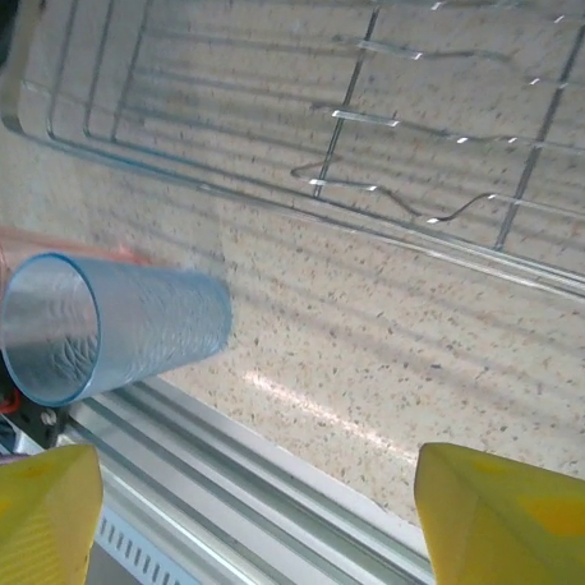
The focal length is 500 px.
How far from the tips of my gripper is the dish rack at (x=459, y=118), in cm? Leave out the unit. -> 26.8
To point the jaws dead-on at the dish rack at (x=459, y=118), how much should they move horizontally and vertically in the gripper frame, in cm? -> 12.1 right, 3.0 up
